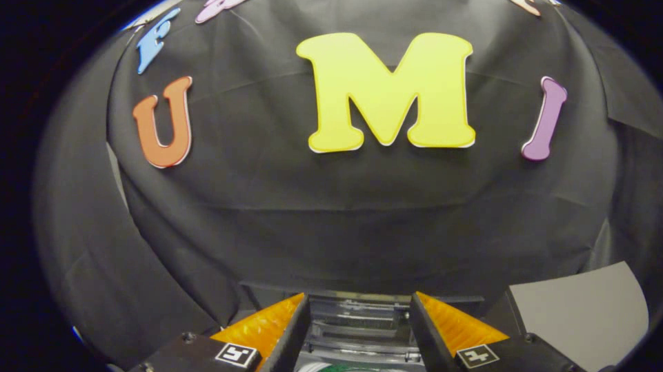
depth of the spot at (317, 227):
0.566m.
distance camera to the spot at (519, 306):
0.157m.
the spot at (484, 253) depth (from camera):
0.520m.
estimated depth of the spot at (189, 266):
0.742m.
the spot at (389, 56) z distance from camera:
0.363m.
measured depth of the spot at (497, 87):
0.344m.
